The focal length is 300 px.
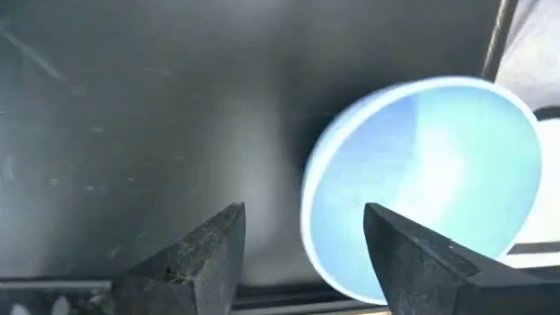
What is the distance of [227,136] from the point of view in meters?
0.223

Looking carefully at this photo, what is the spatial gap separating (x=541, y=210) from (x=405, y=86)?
266 mm

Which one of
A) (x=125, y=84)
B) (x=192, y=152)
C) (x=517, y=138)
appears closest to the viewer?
(x=517, y=138)

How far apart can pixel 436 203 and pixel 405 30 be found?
0.437 feet

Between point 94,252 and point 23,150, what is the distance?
0.093 meters

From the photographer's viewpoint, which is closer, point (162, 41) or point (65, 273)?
point (162, 41)

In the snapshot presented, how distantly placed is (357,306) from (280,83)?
0.746 ft

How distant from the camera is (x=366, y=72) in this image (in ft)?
0.728

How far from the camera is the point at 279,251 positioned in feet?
0.883

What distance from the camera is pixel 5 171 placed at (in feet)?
0.675

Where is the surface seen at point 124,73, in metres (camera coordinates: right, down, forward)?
(-0.101, -0.055, 0.196)

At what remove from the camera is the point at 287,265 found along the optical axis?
10.90 inches

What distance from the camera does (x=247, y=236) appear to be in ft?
0.845

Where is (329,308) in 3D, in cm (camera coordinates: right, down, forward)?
(4.8, 14.7, 28.9)

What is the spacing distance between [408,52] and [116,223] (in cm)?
25.7

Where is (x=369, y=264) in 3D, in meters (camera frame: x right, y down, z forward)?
(0.065, 0.078, 0.217)

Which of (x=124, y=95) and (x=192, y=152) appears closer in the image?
(x=124, y=95)

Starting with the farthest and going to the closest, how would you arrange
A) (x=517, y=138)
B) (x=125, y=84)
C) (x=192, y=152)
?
(x=192, y=152), (x=125, y=84), (x=517, y=138)

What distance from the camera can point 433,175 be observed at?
23.9 cm

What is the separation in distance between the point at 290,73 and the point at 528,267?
1.100 ft

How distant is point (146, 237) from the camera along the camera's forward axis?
0.794ft

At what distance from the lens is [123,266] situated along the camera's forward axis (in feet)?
0.815
